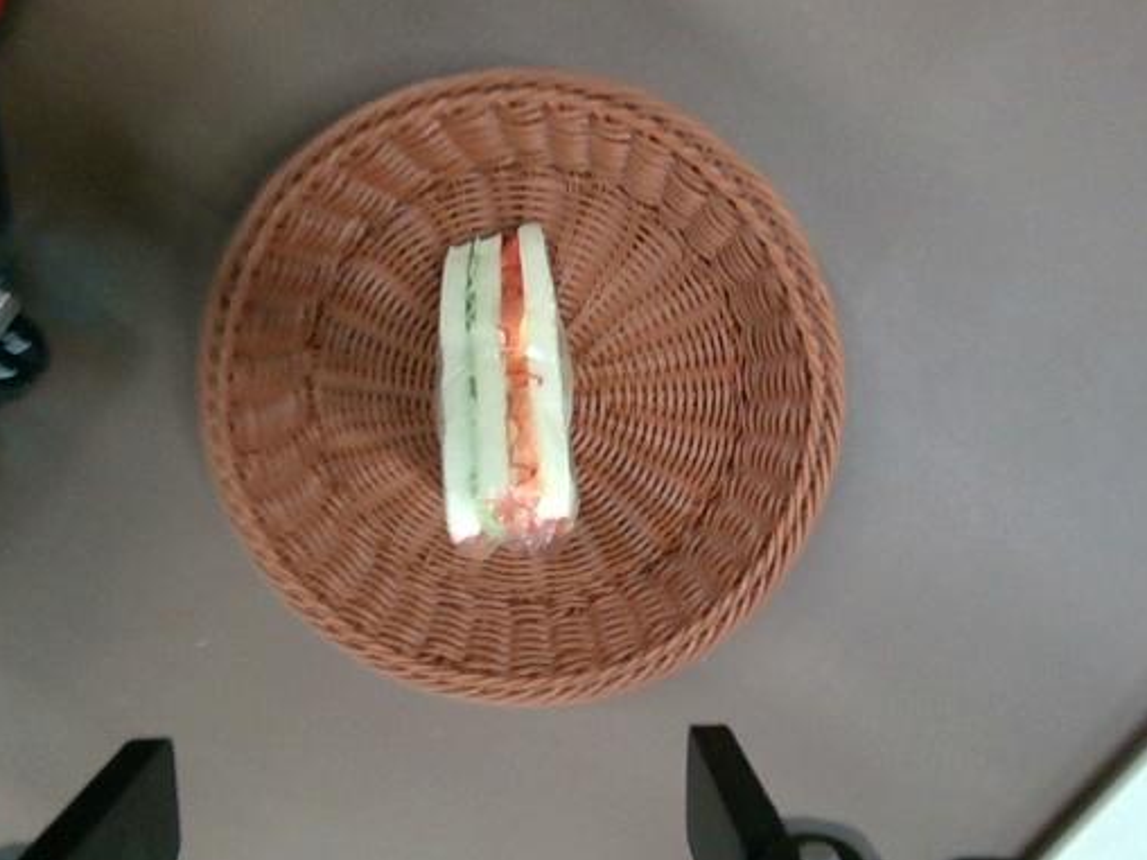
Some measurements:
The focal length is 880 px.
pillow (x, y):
No pillow in view
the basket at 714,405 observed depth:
43.7 cm
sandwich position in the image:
506,393
